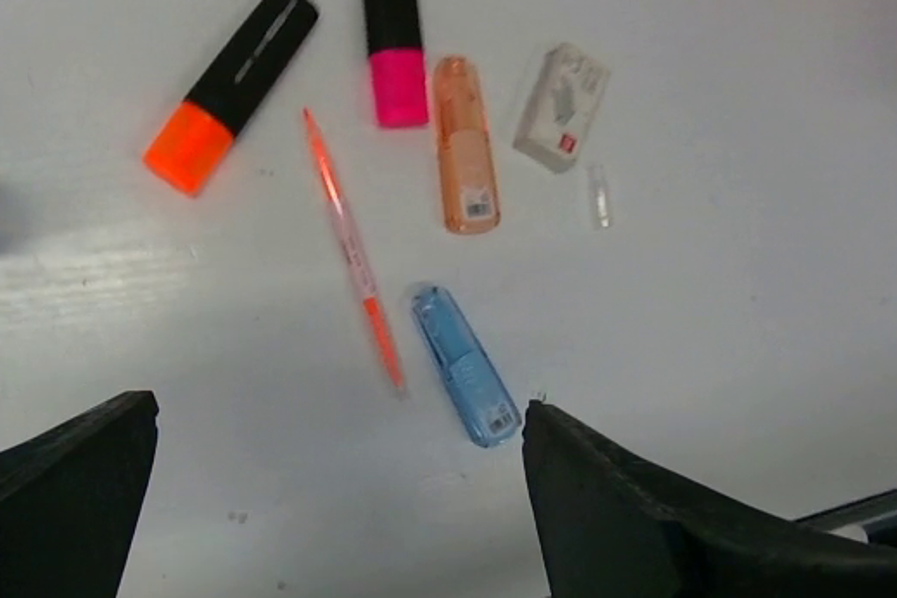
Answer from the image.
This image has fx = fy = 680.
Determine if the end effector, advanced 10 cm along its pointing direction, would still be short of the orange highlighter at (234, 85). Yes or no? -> Yes.
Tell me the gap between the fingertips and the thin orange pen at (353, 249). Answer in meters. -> The thin orange pen at (353, 249) is 0.180 m away.
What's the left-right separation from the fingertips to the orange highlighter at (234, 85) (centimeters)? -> 5.1 cm left to line up with the orange highlighter at (234, 85).
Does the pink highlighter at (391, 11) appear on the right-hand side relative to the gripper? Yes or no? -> Yes.
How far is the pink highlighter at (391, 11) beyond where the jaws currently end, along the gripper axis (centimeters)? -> About 23.0 cm.
